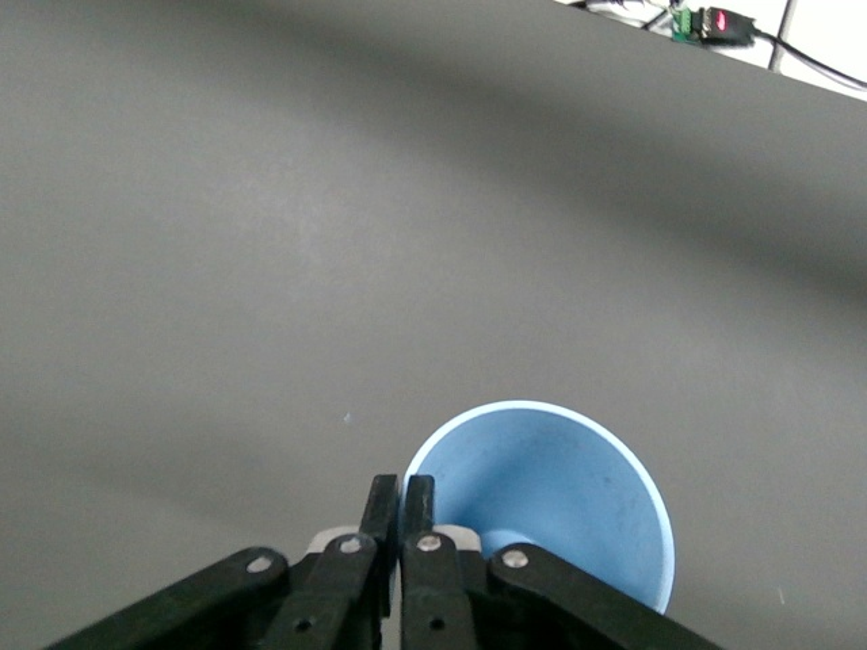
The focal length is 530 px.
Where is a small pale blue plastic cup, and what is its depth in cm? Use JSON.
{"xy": [531, 473], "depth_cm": 19.4}
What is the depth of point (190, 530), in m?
0.49
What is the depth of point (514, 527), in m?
0.23
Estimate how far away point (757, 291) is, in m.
0.52
